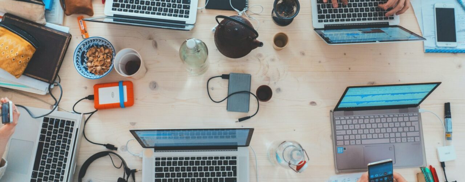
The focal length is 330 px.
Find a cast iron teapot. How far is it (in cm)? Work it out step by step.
Location: (235, 36)
Opposite edges: (215, 18), (254, 48)
Apparent size = sqrt((254 - 215)^2 + (48 - 18)^2) = 49 px
True size ≈ 14.3 cm
Distance = focal length * true size / apparent size = 330 * 14.3 / 49 = 96.3 cm
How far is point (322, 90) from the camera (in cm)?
111.5
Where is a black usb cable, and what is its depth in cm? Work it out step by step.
Location: (84, 129)
Opposite edges: (79, 99), (110, 149)
Apparent size = sqrt((110 - 79)^2 + (149 - 99)^2) = 59 px
True size ≈ 18.8 cm
Distance = focal length * true size / apparent size = 330 * 18.8 / 59 = 105.2 cm
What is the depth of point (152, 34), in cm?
112.6
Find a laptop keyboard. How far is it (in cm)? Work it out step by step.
Location: (377, 129)
Opposite edges: (336, 130), (419, 127)
Apparent size = sqrt((419 - 336)^2 + (130 - 127)^2) = 83 px
True size ≈ 27.1 cm
Distance = focal length * true size / apparent size = 330 * 27.1 / 83 = 107.7 cm
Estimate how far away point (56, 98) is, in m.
1.091
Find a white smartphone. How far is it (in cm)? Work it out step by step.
Location: (445, 25)
Opposite edges: (443, 3), (447, 46)
Apparent size = sqrt((447 - 443)^2 + (46 - 3)^2) = 43 px
True size ≈ 14.9 cm
Distance = focal length * true size / apparent size = 330 * 14.9 / 43 = 114.3 cm
